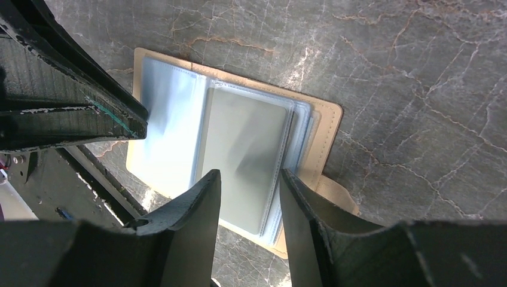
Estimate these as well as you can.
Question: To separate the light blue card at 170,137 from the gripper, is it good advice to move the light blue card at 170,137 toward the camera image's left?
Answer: yes

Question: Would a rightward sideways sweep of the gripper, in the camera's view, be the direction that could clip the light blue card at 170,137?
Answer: no

